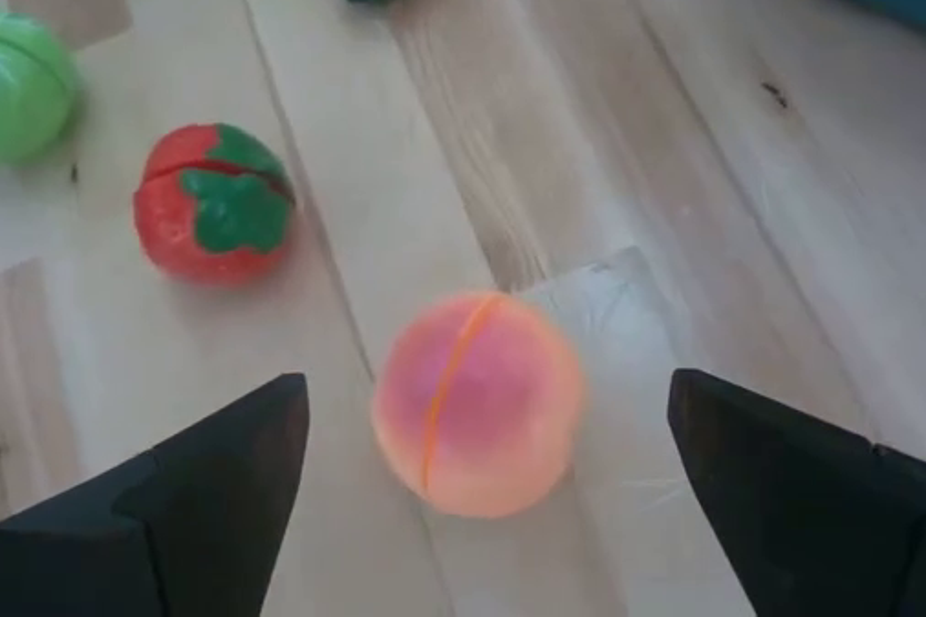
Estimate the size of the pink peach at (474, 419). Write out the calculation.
Real span ~ 5.1 cm
Endpoints: (450, 511), (507, 295)
Apparent span = sqrt((507 - 450)**2 + (511 - 295)**2) = 223 px
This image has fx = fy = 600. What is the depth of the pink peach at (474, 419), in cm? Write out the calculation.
Distance = focal length * real span / apparent span = 600 * 5.1 / 223 = 13.7 cm
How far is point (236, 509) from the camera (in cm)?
7.6
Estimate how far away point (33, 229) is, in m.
0.204
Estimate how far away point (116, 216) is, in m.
0.201
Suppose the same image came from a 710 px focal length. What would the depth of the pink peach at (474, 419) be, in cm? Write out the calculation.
Distance = focal length * real span / apparent span = 710 * 5.1 / 223 = 16.2 cm
